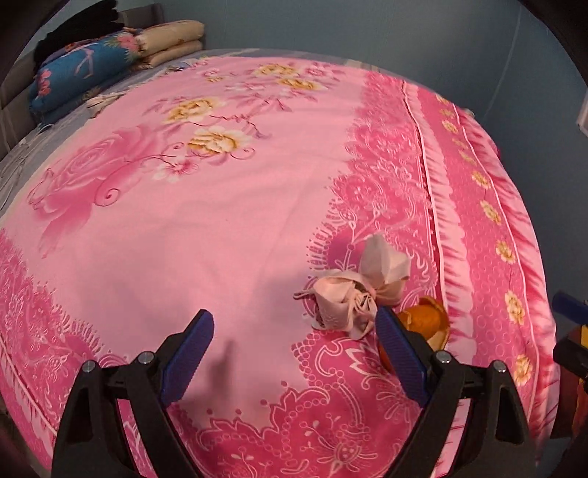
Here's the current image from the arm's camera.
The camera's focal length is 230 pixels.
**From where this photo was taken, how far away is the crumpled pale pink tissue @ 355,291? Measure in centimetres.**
The camera is 14.1 centimetres from the crumpled pale pink tissue @ 355,291.

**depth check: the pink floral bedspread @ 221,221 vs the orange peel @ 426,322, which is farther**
the pink floral bedspread

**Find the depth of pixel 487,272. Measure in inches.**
About 7.9 inches.

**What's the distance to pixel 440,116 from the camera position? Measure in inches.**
The camera is 18.2 inches from pixel 440,116.

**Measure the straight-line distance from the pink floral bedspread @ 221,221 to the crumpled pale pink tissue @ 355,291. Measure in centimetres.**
Roughly 13.8 centimetres in a straight line.

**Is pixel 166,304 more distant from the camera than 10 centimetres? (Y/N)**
Y

